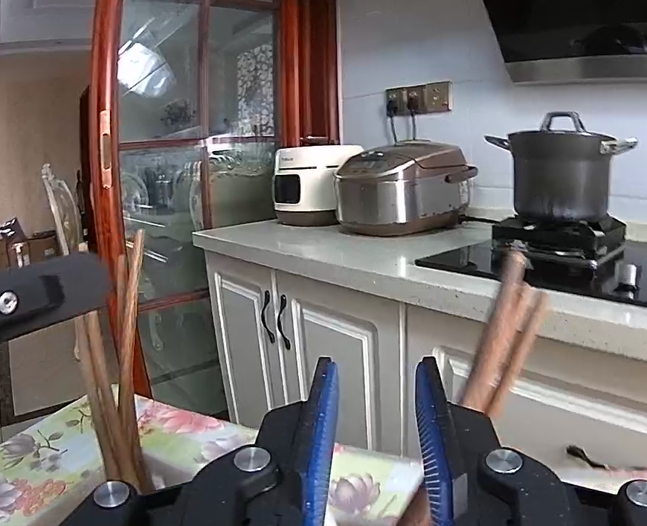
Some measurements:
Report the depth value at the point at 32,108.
457 centimeters
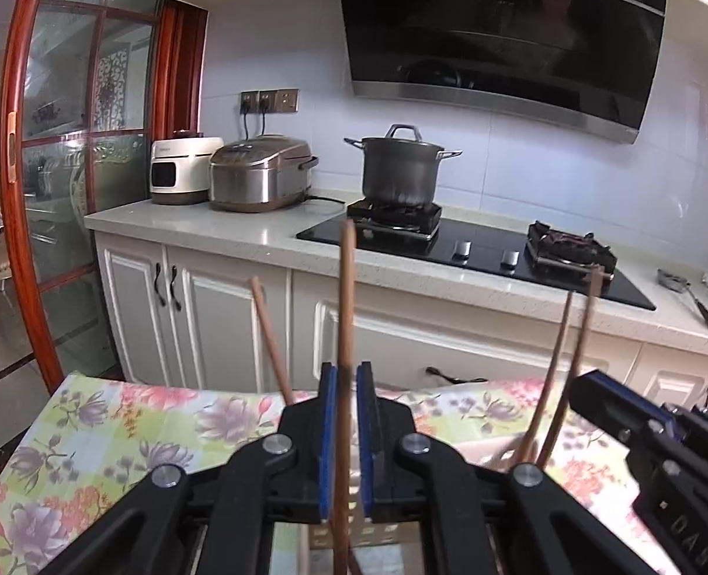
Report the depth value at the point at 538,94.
82 centimeters
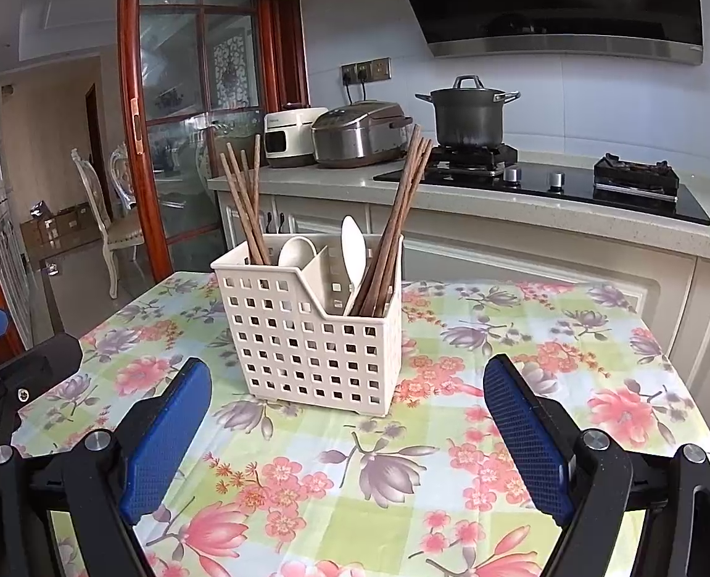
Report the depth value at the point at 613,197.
63 centimeters
